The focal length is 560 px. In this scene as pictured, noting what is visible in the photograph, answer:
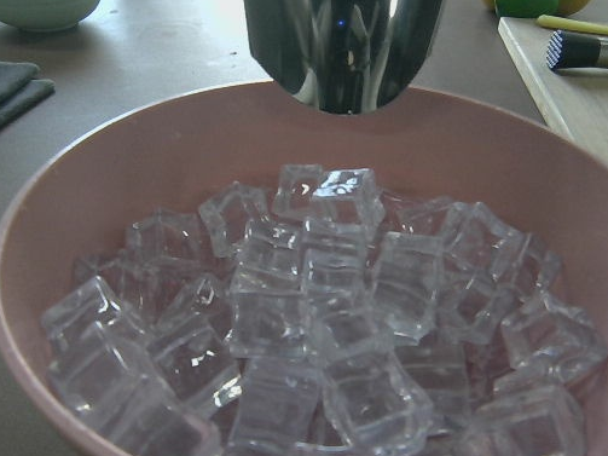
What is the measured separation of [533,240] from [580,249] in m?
0.018

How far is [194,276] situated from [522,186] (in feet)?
0.470

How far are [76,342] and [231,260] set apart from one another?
0.255 feet

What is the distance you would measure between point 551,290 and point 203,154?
16.0 cm

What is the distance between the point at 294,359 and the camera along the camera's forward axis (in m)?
0.191

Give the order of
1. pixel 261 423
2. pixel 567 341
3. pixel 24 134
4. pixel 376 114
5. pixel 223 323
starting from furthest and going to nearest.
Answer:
pixel 24 134 → pixel 376 114 → pixel 223 323 → pixel 567 341 → pixel 261 423

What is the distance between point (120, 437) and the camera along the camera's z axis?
152 millimetres

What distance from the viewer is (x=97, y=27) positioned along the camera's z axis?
1.956 ft

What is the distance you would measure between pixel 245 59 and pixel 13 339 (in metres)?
0.434

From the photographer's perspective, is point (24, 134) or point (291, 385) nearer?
point (291, 385)

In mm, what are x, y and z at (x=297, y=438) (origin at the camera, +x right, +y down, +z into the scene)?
(-2, 61, 162)

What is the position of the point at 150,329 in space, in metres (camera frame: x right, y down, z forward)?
(-0.055, 0.036, 0.202)

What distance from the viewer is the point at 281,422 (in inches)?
6.55

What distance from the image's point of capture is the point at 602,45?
0.468 metres

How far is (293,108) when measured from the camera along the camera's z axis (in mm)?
275

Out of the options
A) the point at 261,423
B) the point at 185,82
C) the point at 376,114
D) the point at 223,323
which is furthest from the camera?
the point at 185,82

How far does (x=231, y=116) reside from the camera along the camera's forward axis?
26.5 cm

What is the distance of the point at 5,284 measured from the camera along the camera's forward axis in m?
0.158

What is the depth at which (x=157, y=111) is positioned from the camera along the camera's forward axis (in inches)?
9.56

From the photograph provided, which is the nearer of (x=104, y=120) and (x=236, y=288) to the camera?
(x=236, y=288)

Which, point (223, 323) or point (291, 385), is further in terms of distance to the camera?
point (223, 323)

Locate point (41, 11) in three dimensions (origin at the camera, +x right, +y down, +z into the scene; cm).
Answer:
(-25.3, -20.9, 55.1)
